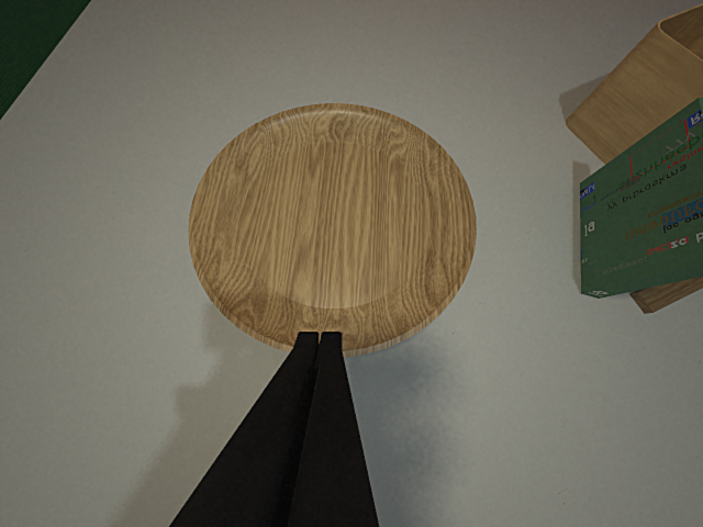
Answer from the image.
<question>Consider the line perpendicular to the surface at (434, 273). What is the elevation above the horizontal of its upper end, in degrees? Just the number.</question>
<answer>70</answer>
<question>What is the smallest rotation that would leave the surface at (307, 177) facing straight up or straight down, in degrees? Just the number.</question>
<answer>0</answer>
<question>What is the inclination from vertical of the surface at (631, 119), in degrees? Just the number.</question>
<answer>0</answer>
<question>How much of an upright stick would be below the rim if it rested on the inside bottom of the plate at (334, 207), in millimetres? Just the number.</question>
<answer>16</answer>
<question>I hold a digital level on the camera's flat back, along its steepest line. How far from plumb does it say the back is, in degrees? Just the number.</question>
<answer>71</answer>
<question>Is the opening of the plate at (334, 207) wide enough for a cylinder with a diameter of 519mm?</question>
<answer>nope</answer>
